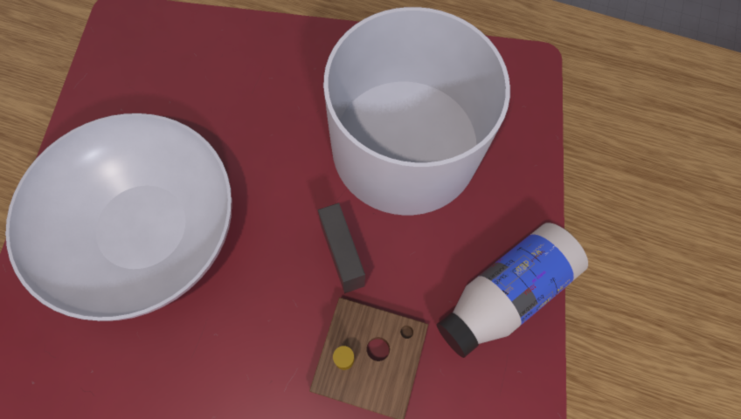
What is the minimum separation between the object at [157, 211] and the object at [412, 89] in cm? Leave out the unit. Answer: 8.2
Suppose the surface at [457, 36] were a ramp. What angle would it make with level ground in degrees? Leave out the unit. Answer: 90
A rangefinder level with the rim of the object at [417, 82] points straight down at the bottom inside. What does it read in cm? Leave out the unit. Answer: 8.8
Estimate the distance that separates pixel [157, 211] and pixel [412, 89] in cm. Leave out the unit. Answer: 23.7
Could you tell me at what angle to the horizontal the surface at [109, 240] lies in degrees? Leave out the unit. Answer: 0
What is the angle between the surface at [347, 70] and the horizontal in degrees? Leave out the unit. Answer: 89
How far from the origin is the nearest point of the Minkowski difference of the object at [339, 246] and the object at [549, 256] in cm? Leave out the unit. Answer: 6.0
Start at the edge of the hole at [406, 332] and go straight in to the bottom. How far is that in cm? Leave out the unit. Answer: 0.9
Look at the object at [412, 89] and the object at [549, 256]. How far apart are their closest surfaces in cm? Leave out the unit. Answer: 6.1
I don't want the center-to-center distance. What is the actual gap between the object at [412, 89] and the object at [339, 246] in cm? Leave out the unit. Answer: 2.3
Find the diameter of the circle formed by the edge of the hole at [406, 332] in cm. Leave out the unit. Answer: 1.0
